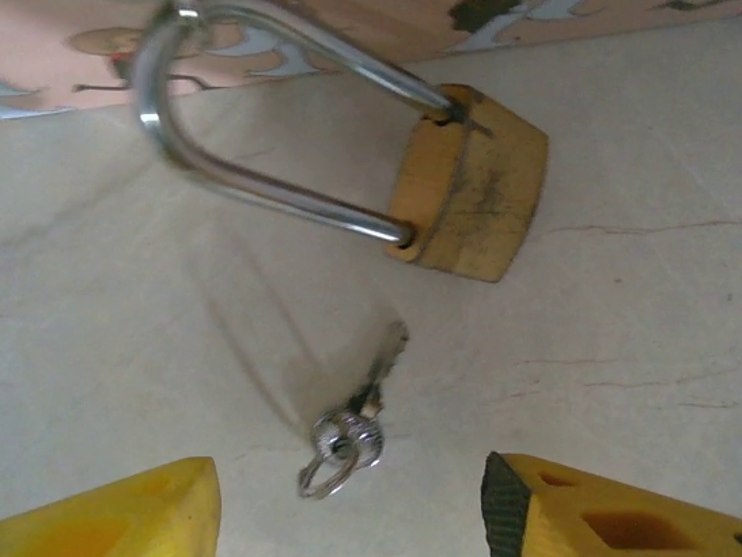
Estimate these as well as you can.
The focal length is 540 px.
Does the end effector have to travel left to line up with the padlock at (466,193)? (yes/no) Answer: No.
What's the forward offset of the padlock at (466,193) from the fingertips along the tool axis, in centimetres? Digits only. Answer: 1.6
